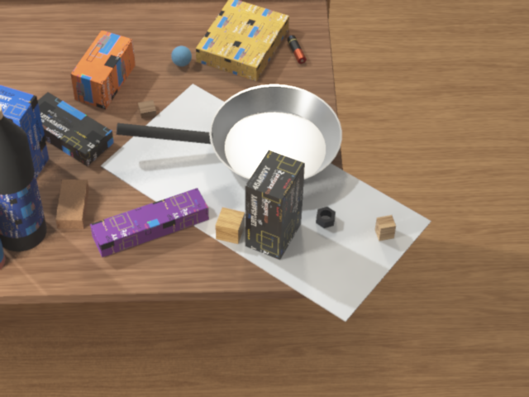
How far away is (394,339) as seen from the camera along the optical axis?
2865 millimetres

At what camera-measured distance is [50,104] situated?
7.147 ft

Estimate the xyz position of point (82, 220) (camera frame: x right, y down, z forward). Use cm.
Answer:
(-31.4, 3.8, 202.4)

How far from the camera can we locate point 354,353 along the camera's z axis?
283.8 cm

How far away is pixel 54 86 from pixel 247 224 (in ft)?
1.769

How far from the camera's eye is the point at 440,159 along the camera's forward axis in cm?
322.9

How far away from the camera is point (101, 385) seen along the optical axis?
2773 millimetres

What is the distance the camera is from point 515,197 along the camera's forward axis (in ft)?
10.331

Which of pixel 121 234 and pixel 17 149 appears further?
pixel 121 234

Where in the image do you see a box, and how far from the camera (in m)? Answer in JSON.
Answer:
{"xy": [73, 130], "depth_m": 2.139}

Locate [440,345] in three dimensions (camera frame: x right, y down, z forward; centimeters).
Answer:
(42.7, 35.7, 285.6)

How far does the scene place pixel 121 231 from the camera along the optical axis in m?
1.991

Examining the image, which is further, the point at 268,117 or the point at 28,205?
the point at 268,117

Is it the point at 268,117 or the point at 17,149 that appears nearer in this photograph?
the point at 17,149

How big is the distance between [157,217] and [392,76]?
5.146 feet

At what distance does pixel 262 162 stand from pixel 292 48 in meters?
0.461

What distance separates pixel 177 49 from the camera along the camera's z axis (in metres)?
2.270

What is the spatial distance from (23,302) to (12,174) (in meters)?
0.242
